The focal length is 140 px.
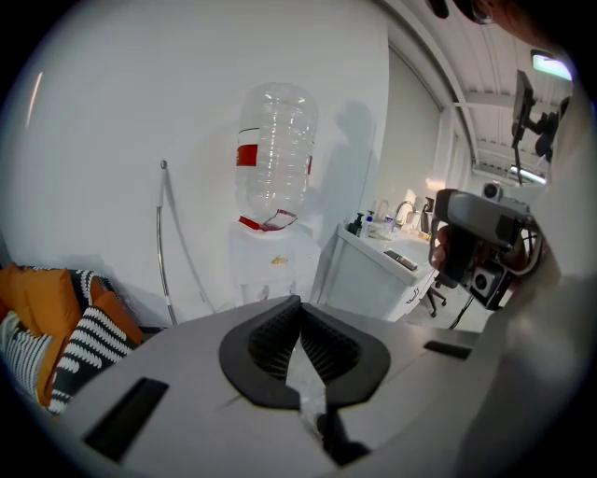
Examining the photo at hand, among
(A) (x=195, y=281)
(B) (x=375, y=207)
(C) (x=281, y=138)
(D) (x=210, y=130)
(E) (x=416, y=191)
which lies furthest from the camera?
(E) (x=416, y=191)

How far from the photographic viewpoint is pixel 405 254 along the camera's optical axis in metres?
0.650

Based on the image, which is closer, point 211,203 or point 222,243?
point 211,203

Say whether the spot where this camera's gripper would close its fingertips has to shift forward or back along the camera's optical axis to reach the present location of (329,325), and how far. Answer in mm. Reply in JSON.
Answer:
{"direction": "back", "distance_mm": 36}

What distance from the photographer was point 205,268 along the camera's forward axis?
2.034ft

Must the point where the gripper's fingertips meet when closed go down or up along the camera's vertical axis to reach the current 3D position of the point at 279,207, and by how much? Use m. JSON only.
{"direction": "up", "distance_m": 0.147}

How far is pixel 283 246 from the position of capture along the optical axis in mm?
437

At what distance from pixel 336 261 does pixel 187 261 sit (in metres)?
0.857

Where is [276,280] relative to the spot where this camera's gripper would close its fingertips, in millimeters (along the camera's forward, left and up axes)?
(343, 85, -95)

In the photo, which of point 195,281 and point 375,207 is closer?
point 195,281

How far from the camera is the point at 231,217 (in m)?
0.580

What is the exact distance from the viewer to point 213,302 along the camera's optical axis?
71.8 cm

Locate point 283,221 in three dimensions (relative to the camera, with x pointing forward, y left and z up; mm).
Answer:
(508, 60, 52)

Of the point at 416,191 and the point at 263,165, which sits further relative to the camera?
the point at 416,191

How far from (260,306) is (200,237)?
2.053 feet

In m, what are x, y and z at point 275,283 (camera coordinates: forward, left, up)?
(0.472, 0.084, -0.166)

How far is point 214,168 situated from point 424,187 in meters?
2.299

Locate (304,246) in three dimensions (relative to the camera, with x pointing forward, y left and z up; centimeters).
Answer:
(46.5, -1.6, -3.6)

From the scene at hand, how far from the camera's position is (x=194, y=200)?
1.597ft

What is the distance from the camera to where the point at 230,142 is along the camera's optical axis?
0.455 meters

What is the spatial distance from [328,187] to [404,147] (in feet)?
3.503

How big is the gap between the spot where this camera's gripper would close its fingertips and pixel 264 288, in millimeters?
407

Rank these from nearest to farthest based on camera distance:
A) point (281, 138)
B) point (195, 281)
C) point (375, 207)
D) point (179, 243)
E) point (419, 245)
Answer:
point (281, 138) → point (179, 243) → point (195, 281) → point (419, 245) → point (375, 207)

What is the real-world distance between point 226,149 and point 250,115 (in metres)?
0.215

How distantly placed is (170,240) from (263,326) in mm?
705

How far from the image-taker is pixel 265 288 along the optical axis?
0.478 m

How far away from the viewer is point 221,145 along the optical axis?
44.5 centimetres
